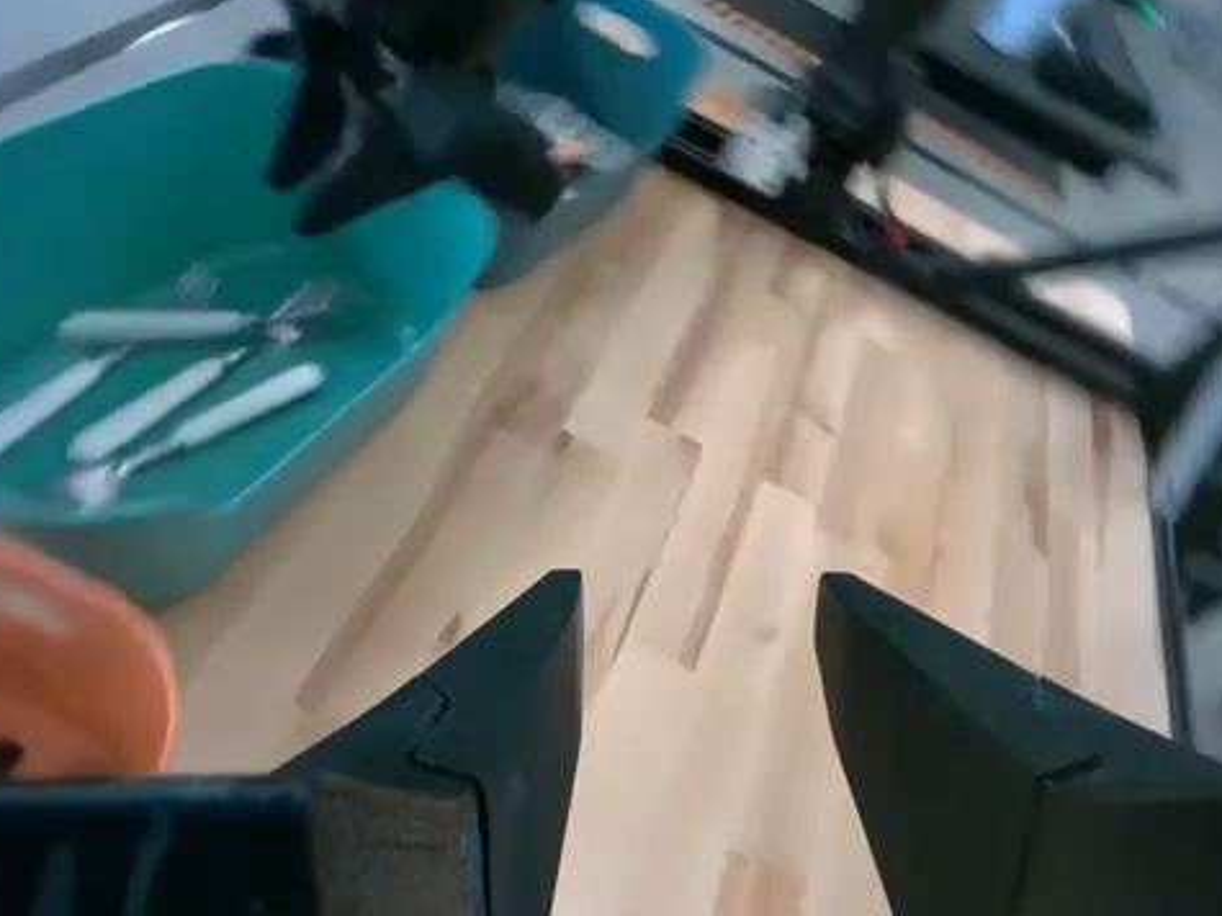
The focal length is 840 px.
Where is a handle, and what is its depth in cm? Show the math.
Location: (297, 379)
Endpoints: (176, 441), (319, 370)
Size in pixels = √((319 − 176)² + (441 − 370)²) = 160 px
Real size ≈ 8.5 cm
Depth = focal length × real size / size in pixels = 840 × 8.5 / 160 = 44.6 cm
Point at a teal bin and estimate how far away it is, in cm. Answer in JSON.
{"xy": [63, 222], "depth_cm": 40.7}
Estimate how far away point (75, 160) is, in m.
0.394
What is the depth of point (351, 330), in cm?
51.4
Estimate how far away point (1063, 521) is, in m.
0.636
